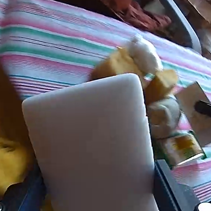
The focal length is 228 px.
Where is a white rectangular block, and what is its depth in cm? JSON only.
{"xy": [93, 159], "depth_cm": 10.3}
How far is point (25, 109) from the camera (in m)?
0.100
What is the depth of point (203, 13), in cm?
101.3
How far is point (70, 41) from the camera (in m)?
0.386
